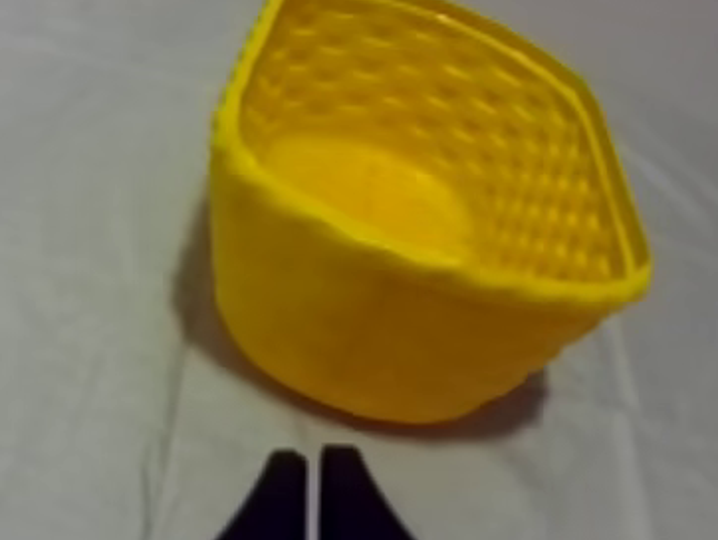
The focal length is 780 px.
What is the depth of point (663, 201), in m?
0.543
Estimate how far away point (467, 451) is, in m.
0.332
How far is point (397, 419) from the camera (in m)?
0.318
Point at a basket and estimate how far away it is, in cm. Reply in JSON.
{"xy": [484, 157], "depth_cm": 43.1}
